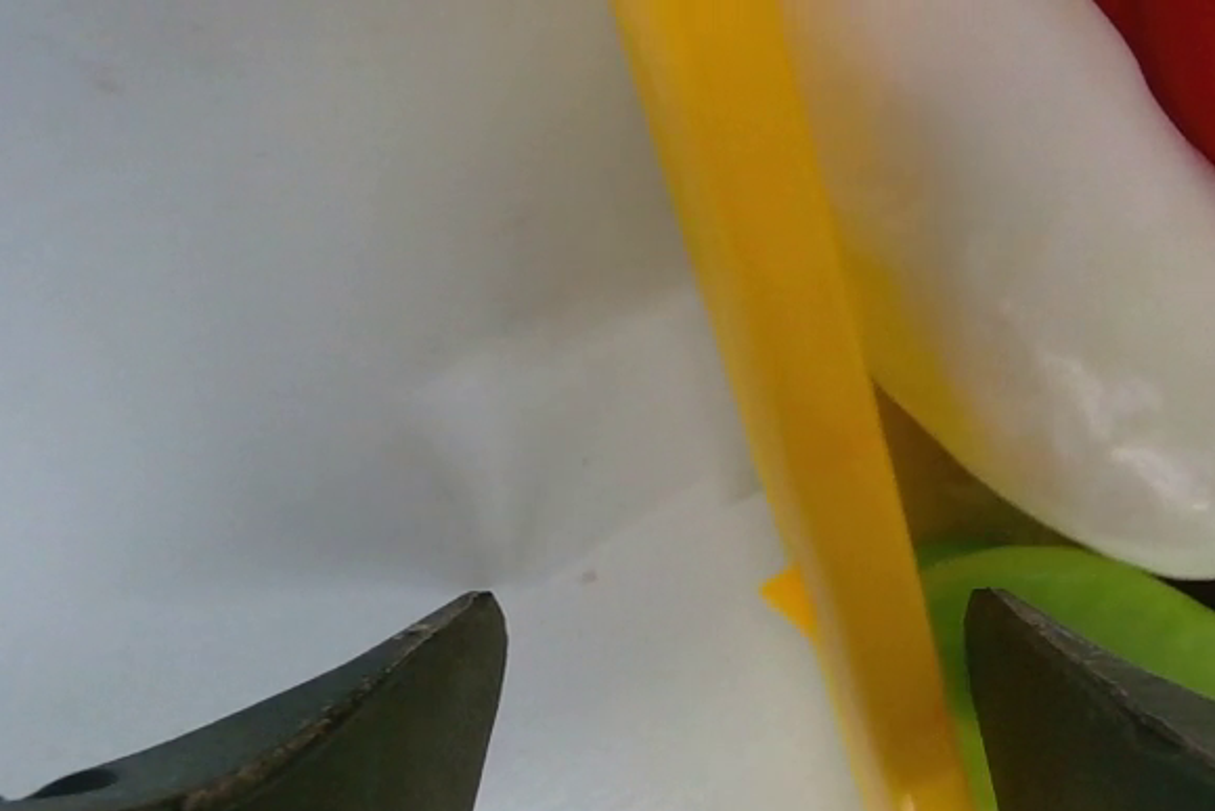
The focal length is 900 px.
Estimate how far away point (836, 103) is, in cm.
10.5
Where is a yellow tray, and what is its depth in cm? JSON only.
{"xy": [790, 304], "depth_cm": 9.7}
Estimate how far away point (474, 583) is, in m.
0.153
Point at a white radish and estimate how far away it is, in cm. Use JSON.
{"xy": [1119, 361], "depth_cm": 12.3}
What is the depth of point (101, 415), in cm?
12.6
